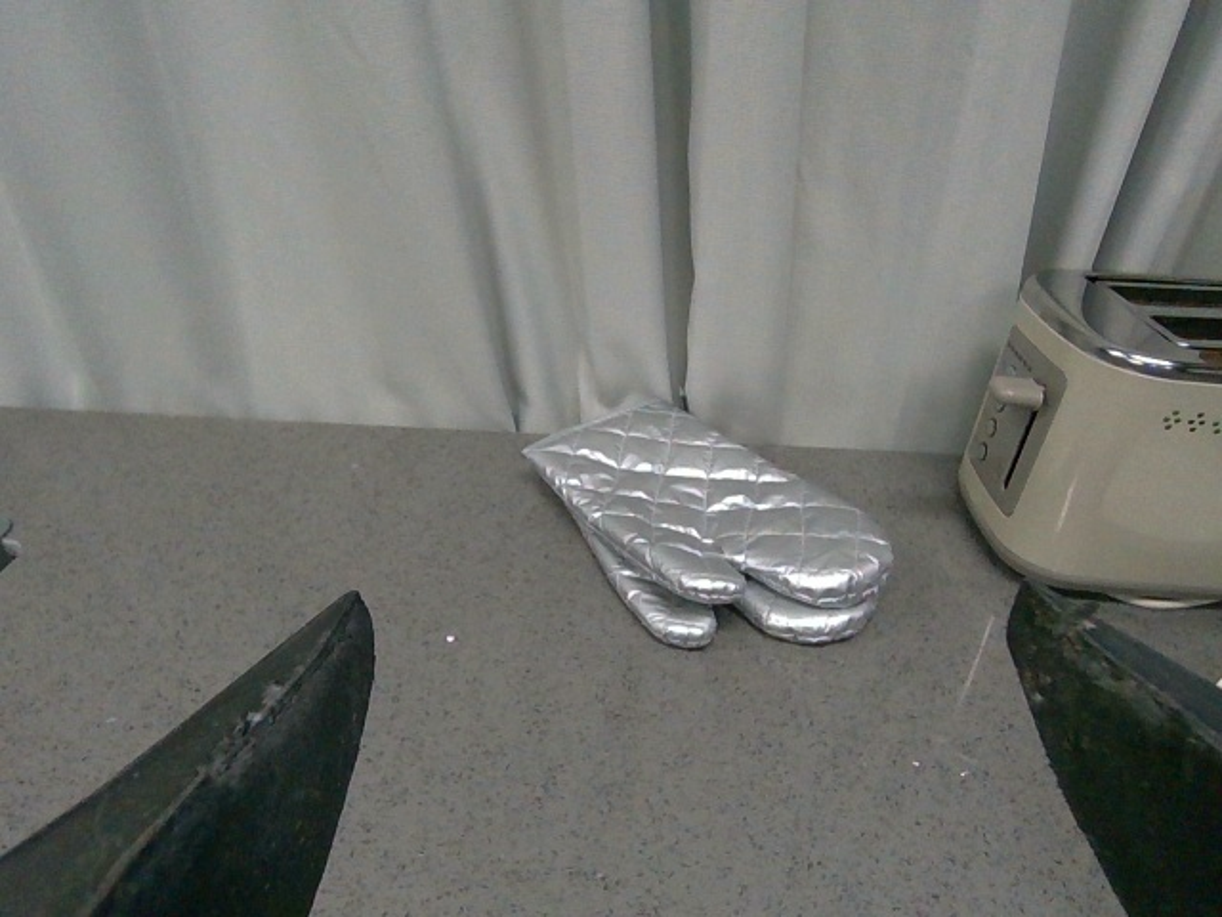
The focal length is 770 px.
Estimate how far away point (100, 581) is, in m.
0.517
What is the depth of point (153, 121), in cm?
57.8
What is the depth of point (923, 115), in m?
0.541
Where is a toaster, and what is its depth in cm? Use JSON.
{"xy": [1093, 457], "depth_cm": 47.3}
